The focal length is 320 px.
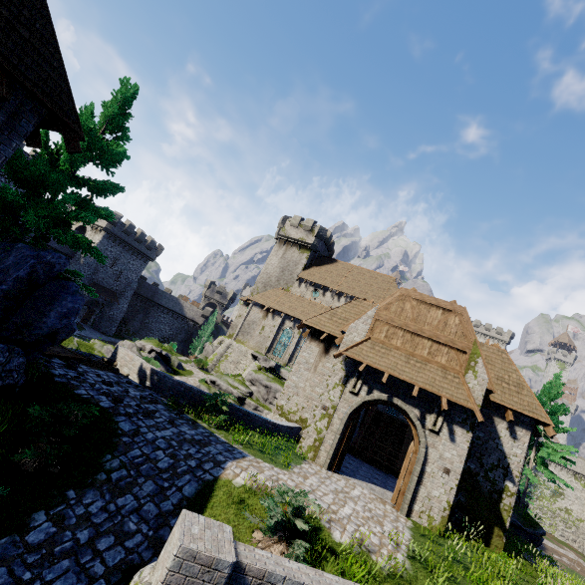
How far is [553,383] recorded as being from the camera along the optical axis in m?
23.6

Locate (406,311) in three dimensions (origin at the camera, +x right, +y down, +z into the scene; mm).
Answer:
(5578, 932, 15448)

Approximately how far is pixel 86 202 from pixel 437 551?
16.5 meters

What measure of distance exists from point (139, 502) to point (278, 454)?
6.23 meters

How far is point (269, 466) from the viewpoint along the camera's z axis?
425 inches

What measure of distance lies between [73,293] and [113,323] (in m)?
51.1

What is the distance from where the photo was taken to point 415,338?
48.8 ft

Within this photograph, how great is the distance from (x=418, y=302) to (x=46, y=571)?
14833 mm

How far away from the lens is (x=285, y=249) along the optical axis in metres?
47.4

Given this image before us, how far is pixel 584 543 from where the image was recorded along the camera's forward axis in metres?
58.8

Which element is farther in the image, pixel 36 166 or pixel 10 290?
pixel 36 166

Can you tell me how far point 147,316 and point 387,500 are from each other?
5774cm

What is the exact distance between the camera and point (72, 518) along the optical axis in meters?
6.60

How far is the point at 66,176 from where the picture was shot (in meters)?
9.69

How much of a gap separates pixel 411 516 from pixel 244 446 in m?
7.15

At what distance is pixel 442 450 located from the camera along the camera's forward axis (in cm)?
1295

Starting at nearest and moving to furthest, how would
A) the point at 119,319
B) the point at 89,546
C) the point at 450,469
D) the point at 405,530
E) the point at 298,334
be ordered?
the point at 89,546 < the point at 405,530 < the point at 450,469 < the point at 298,334 < the point at 119,319

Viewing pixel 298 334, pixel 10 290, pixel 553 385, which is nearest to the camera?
pixel 10 290

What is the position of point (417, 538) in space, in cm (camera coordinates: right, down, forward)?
(417, 821, 1073)

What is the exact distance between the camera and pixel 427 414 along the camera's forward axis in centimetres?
1361

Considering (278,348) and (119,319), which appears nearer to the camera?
(278,348)

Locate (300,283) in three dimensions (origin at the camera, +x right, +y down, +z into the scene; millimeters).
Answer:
(1195, -1242, 44655)

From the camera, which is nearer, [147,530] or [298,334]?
[147,530]
